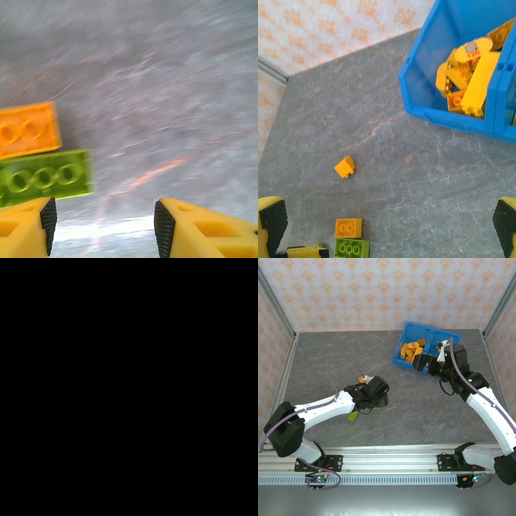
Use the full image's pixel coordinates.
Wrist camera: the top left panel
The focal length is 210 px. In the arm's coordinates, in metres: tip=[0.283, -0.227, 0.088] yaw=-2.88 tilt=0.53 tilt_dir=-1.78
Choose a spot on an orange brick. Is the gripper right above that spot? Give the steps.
Orange brick: pixel (18, 131)
Where the gripper would land: (84, 179)
Gap right in the picture ≈ -0.045 m
Gap up in the picture ≈ 0.035 m
Picture right, in the arm's axes = (cos(yaw), sin(yaw)) = (cos(-2.88), sin(-2.88)) = (-0.966, -0.259)
Picture up, in the arm's axes = (-sin(yaw), cos(yaw)) = (0.259, -0.966)
Move = gap right × picture right + gap up × picture up = -0.045 × (-0.966, -0.259) + 0.035 × (0.259, -0.966) = (0.053, -0.022) m
New position = tip + move = (0.283, -0.227) + (0.053, -0.022) = (0.336, -0.249) m
Distance to move = √(0.053² + (-0.022)²) = 0.057 m
Lined up (within 0.02 m)? 0.057 ≥ 0.02, so no
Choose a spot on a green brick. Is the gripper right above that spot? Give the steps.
Green brick: pixel (42, 178)
Where the gripper would land: (84, 179)
Gap right in the picture ≈ -0.029 m
Gap up in the picture ≈ 0.003 m
Picture right, in the arm's axes = (cos(yaw), sin(yaw)) = (cos(-2.88), sin(-2.88)) = (-0.966, -0.259)
Picture up, in the arm's axes = (-sin(yaw), cos(yaw)) = (0.259, -0.966)
Move = gap right × picture right + gap up × picture up = -0.029 × (-0.966, -0.259) + 0.003 × (0.259, -0.966) = (0.029, 0.005) m
New position = tip + move = (0.283, -0.227) + (0.029, 0.005) = (0.312, -0.222) m
Distance to move = √(0.029² + 0.005²) = 0.029 m
Lined up (within 0.02 m)? 0.029 ≥ 0.02, so no
